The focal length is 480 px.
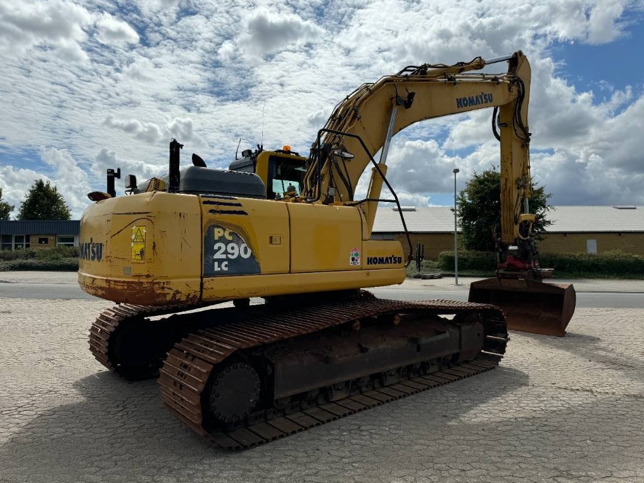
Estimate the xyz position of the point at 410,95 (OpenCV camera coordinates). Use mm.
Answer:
(1344, -2209, 7269)

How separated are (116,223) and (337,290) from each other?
8.46 feet

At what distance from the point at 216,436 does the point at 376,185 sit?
159 inches

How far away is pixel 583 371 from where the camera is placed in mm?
6379

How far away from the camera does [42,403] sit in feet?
17.0

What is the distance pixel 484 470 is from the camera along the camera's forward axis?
11.8 feet

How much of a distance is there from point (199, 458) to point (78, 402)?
2.14 m

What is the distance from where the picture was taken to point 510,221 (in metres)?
9.38

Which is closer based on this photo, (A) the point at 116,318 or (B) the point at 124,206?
(B) the point at 124,206

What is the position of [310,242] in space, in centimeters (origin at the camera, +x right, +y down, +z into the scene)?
(-12, 1, 504)

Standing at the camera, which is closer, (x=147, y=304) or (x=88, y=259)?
(x=147, y=304)

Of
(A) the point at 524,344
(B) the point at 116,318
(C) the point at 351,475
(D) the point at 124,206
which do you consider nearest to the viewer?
(C) the point at 351,475

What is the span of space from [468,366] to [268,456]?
3.63 metres

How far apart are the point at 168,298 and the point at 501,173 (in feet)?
25.0

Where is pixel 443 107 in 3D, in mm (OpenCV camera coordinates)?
(2015, -2226, 7945)

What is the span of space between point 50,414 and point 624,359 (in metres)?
7.49

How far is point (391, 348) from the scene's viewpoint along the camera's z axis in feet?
18.5

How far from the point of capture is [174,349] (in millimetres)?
4558

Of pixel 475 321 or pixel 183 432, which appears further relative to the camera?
pixel 475 321

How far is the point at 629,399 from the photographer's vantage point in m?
5.26

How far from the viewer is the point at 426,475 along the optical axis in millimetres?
3527

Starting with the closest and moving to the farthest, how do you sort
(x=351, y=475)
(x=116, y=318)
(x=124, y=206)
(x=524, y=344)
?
1. (x=351, y=475)
2. (x=124, y=206)
3. (x=116, y=318)
4. (x=524, y=344)

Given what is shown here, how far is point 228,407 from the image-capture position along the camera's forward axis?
426cm
